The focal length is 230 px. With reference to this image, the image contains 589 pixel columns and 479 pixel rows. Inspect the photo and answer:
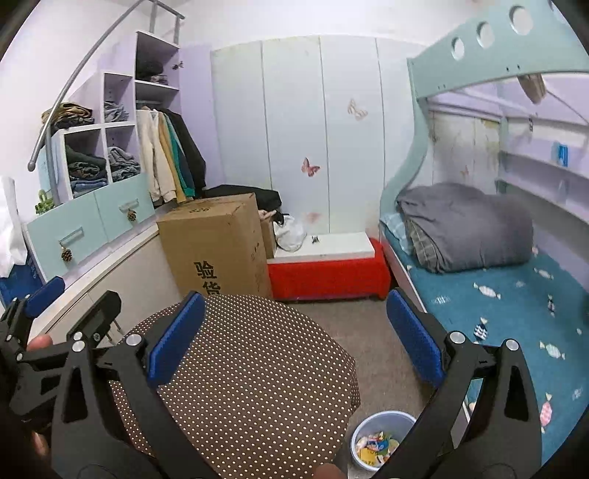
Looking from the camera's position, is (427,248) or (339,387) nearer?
(339,387)

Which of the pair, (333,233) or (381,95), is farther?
(333,233)

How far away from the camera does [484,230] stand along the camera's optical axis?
0.89 m

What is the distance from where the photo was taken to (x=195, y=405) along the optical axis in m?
0.29

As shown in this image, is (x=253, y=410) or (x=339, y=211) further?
(x=339, y=211)

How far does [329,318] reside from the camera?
4.598 feet

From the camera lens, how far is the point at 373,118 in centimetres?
136.0

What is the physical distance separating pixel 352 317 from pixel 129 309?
1294 mm

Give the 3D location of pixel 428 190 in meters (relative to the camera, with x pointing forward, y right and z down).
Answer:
(1.337, 0.901, -0.254)

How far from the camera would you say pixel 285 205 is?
164.9cm

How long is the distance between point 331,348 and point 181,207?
1085 mm

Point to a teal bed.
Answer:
(497, 312)

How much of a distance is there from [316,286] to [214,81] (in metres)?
1.62

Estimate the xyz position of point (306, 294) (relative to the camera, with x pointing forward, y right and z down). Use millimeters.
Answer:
(1479, 74, 451)

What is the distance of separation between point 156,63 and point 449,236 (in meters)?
2.08

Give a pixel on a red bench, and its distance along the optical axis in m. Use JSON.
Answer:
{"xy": [327, 273], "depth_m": 1.407}

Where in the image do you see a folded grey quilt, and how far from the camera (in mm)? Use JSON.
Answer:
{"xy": [468, 228], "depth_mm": 930}

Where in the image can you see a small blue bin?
(380, 440)

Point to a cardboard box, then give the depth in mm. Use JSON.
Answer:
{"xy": [218, 247], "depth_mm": 986}

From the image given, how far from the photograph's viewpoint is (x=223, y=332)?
1.560 feet

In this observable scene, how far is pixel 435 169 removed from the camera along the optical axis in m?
1.42

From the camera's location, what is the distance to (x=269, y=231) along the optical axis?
140.1cm

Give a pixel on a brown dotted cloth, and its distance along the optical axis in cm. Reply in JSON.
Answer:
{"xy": [258, 369], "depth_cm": 37.9}
